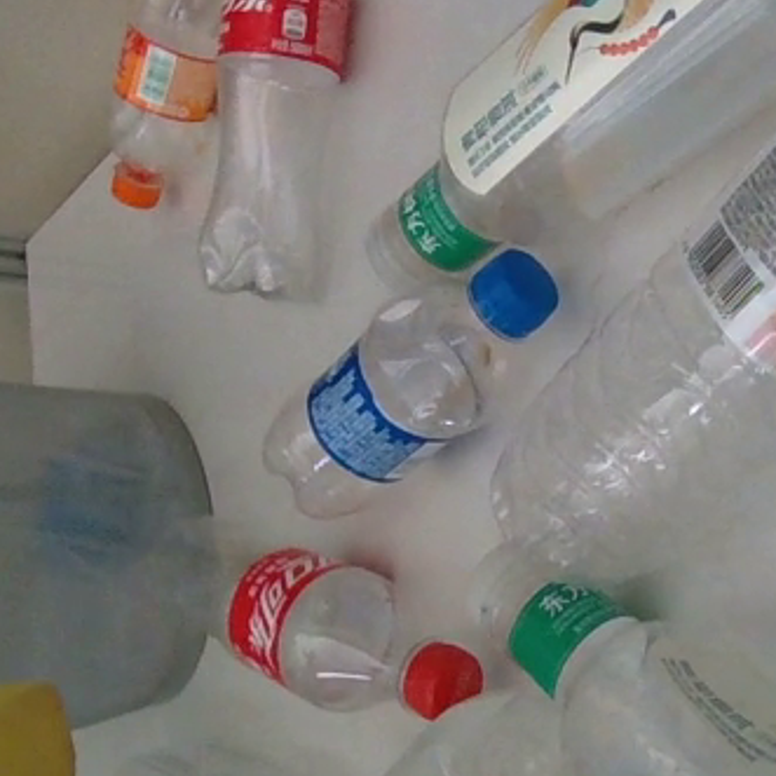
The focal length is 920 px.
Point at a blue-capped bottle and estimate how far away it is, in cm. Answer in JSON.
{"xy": [409, 390], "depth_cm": 35.5}
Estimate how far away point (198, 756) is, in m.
0.540
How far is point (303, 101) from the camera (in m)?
0.453
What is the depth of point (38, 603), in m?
0.487
